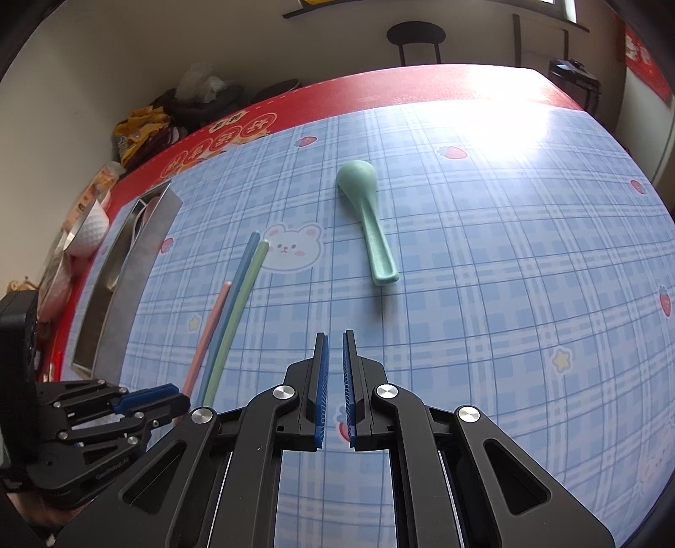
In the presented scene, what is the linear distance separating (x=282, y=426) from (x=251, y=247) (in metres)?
0.181

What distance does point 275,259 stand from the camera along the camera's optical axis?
21.3 centimetres

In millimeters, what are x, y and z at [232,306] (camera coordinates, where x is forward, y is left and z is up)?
(201, 82, -21)

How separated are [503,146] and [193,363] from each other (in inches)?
14.23

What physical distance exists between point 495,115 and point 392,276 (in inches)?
11.01

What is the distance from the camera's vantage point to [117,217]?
0.436 meters

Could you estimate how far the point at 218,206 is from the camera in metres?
0.284

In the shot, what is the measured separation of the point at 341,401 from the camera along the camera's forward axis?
14.4 centimetres

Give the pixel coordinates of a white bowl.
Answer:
[91, 230]

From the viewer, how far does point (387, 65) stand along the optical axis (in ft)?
2.748

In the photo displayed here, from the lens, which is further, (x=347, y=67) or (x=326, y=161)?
(x=347, y=67)

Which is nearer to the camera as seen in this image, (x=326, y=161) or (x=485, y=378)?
(x=485, y=378)

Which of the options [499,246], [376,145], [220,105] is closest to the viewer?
[499,246]

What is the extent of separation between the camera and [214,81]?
74.5 cm

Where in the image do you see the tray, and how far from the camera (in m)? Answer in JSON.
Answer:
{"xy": [139, 270], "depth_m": 0.252}

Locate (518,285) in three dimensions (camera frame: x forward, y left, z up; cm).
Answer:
(14.3, -12.4, -0.3)

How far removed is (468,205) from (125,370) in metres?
0.378

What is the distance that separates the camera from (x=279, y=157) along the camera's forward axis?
297mm

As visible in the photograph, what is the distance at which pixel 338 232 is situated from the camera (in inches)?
8.16
